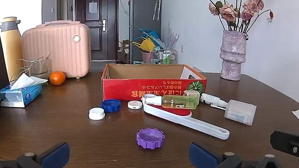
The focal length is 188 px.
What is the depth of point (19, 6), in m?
2.438
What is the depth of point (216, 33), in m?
1.360
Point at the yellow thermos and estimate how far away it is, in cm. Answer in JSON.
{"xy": [10, 47], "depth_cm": 71.1}
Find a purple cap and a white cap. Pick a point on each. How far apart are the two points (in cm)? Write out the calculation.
Purple cap: pixel (150, 138), depth ≈ 37.3 cm
White cap: pixel (96, 114), depth ≈ 46.5 cm
Gap in the image plane ≈ 13.1 cm
Depth gap = 46.5 - 37.3 = 9.2 cm
Distance = √(gap in the image plane² + depth gap²) = √(13.1² + 9.2²) = 16.0 cm
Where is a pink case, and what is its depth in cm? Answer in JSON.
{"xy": [58, 47], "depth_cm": 73.2}
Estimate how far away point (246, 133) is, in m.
0.392
